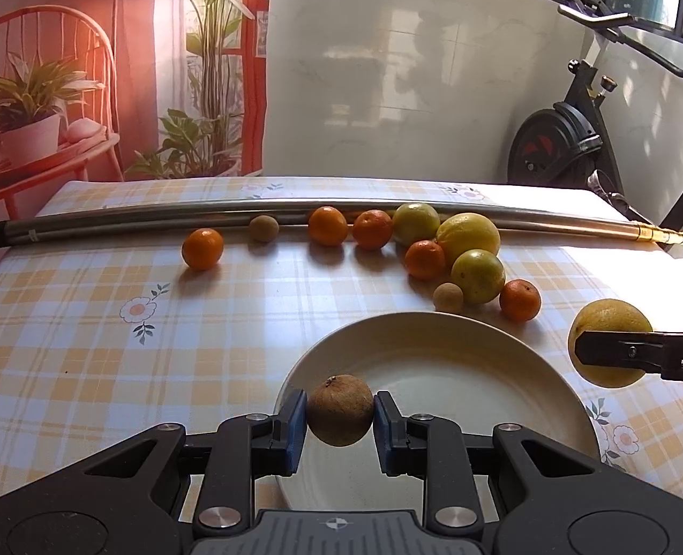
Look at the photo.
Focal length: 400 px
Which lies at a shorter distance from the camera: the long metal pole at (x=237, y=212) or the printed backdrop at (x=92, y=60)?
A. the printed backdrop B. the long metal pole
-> B. the long metal pole
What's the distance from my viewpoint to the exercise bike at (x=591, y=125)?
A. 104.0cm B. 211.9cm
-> A. 104.0cm
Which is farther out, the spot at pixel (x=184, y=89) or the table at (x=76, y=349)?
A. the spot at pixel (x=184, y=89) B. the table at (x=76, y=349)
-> A. the spot at pixel (x=184, y=89)
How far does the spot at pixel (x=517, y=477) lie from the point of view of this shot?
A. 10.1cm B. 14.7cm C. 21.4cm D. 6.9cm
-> D. 6.9cm
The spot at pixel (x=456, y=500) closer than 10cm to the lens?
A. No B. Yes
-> B. Yes
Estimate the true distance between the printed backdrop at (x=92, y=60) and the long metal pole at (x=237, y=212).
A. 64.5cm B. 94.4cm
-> A. 64.5cm
